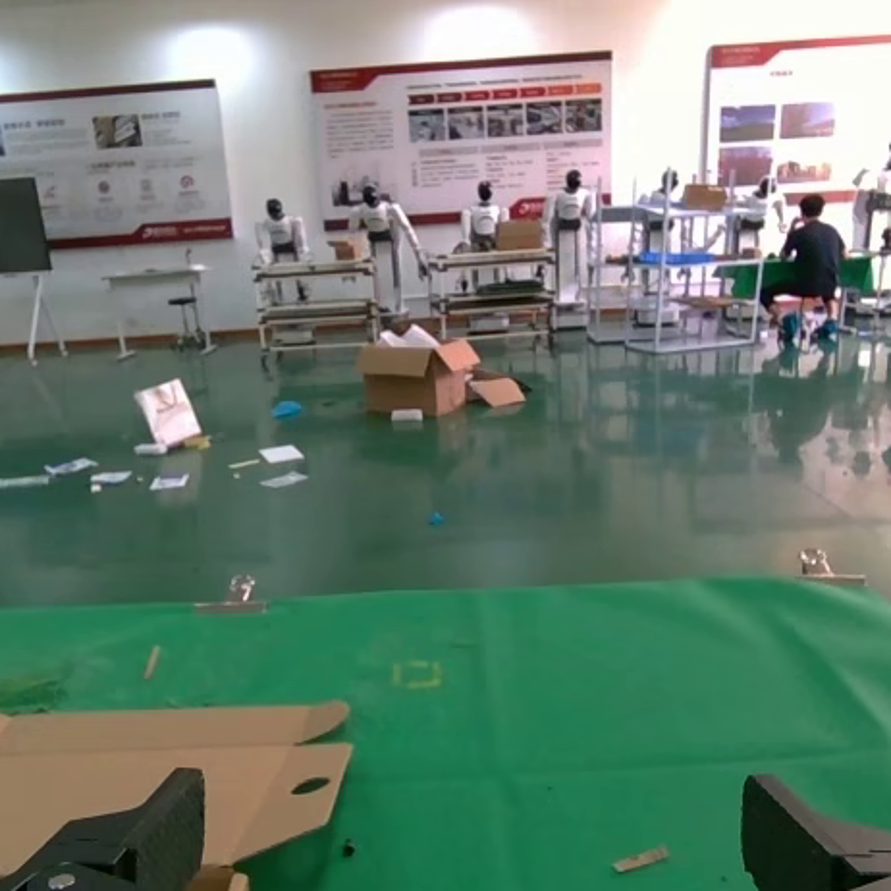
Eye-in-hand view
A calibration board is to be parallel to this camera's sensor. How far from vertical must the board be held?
16°

